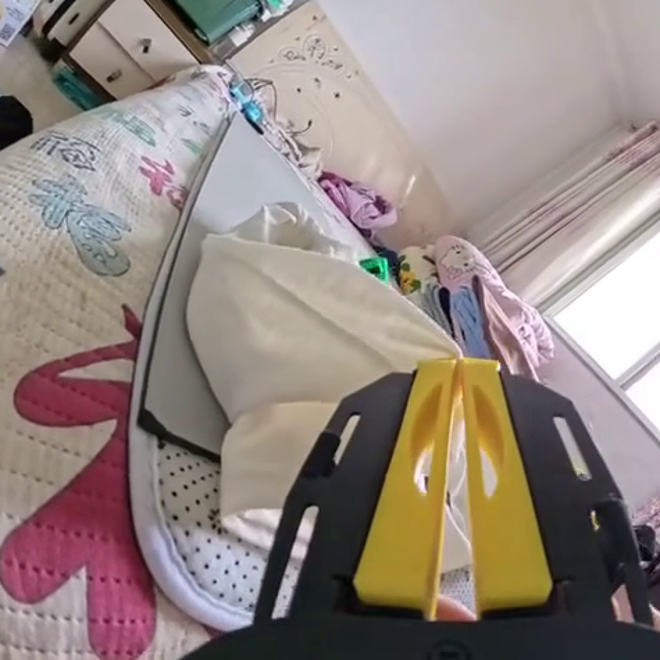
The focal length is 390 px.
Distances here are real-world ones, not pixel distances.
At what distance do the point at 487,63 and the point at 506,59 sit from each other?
15.7 cm

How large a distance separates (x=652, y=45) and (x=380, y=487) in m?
3.350

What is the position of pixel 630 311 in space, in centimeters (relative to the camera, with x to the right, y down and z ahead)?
(192.4, -14.7, 201.1)

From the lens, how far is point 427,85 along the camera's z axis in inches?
88.09

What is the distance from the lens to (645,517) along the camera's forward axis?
3.824ft

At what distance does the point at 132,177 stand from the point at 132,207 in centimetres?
6.3

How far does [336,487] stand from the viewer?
3.17 inches

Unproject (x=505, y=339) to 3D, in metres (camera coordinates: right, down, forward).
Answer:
(0.450, 0.023, 0.937)

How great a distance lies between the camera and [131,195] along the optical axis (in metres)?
0.330

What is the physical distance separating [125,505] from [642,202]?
9.905ft

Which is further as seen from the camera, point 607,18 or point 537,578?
point 607,18

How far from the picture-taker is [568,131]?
8.316 ft

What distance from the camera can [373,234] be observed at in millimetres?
2433

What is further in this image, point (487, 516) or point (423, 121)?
point (423, 121)

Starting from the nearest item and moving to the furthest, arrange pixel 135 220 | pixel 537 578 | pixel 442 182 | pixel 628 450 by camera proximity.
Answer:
pixel 537 578
pixel 135 220
pixel 628 450
pixel 442 182

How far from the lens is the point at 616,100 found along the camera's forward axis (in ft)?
7.735

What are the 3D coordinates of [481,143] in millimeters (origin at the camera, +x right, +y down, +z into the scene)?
(1032, -1400, 2544)

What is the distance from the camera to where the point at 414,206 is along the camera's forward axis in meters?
2.683

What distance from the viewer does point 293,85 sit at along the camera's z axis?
2.021m

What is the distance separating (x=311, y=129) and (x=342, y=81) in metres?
0.370

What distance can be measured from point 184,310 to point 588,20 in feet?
11.143

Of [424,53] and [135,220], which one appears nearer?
[135,220]

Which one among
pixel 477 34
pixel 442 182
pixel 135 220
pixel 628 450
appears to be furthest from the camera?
pixel 442 182
